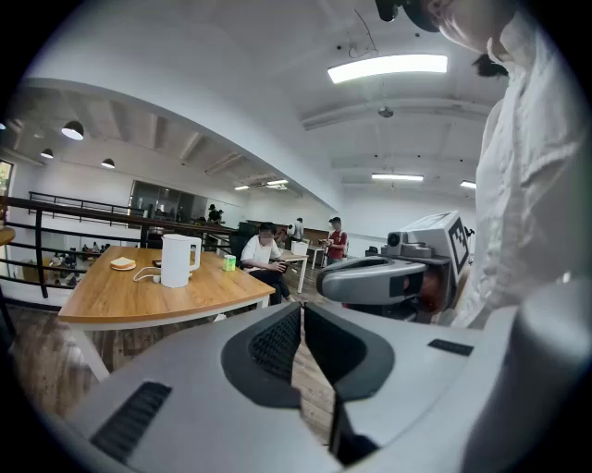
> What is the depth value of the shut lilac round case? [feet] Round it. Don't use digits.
Shut lilac round case not visible
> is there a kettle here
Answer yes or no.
Yes
